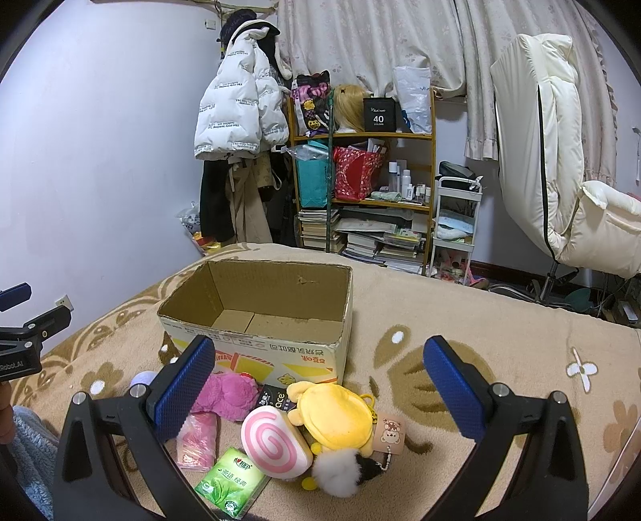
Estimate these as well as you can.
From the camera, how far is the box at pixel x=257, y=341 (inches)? 9.6 inches
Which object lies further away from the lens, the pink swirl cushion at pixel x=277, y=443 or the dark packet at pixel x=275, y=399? The dark packet
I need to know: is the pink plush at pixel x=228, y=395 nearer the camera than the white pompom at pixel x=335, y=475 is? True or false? False
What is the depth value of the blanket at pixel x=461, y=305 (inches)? 16.5 inches
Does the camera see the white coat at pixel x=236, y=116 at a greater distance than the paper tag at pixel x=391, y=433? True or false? True
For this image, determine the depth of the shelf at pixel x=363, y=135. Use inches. 38.8 inches
